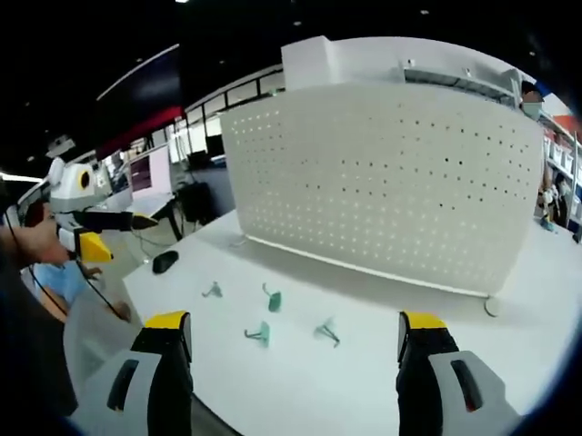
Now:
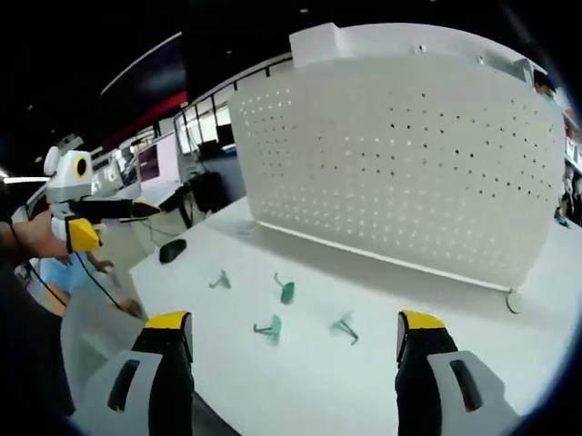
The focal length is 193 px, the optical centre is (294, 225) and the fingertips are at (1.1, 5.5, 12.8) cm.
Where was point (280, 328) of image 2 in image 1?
[269, 333]
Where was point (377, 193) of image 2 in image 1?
[357, 210]
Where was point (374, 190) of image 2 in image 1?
[354, 207]
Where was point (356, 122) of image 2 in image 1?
[340, 144]
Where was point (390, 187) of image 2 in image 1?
[369, 205]
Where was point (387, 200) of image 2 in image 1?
[366, 217]
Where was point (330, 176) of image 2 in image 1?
[315, 194]
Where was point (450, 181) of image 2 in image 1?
[425, 198]
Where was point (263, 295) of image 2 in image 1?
[252, 304]
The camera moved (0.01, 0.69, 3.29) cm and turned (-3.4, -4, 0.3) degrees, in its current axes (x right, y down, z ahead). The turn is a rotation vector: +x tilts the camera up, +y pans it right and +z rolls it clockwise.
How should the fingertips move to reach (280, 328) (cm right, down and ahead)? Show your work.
Match in image 1: (269, 333)
Lens distortion: too large to triangulate
Depth by eye ≈ 26.3 cm
Right of the camera ≈ -2.1 cm
Down from the camera ≈ 15.7 cm
Offset = (right, down, depth) - fingertips = (-2.1, 15.7, 26.3) - (1.1, 5.5, 12.8) = (-3.2, 10.2, 13.5) cm
Between the fingers? no
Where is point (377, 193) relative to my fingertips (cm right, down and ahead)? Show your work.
Match in image 1: (357, 210)
Lens distortion: small
Without the rotation = (357, 210) rotated by (3.4, 4, -0.3) degrees = (373, 197)
Shift in x = 373 - 377 = -4 px, too small to triangulate
Depth by eye ≈ 30.2 cm
Right of the camera ≈ 14.1 cm
Down from the camera ≈ -5.5 cm
Offset = (right, down, depth) - fingertips = (14.1, -5.5, 30.2) - (1.1, 5.5, 12.8) = (13.0, -11.0, 17.4) cm
Between the fingers? no
